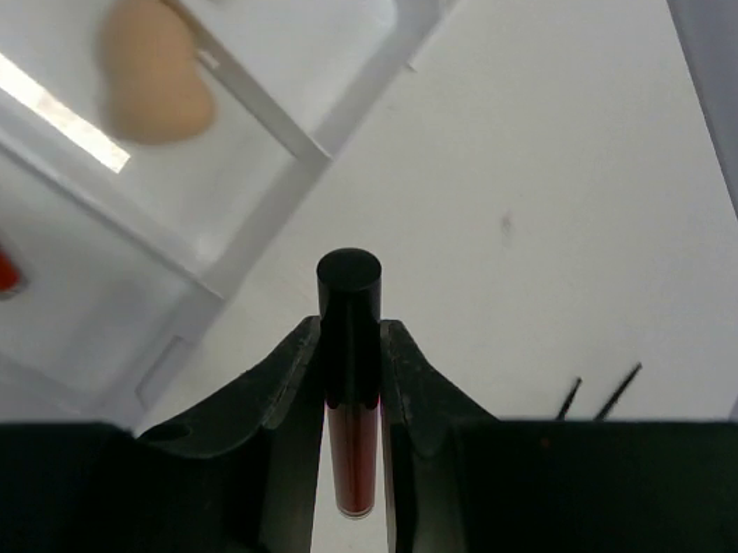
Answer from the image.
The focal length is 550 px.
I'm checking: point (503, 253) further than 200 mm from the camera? Yes
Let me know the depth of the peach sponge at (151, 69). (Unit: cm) 19.6 cm.
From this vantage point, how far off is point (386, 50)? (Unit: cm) Its depth is about 28.7 cm.
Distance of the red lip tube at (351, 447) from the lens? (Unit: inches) Roughly 5.8 in.
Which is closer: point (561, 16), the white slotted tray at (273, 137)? The white slotted tray at (273, 137) is closer to the camera.
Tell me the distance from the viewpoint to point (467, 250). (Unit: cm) Looks like 37.2 cm.
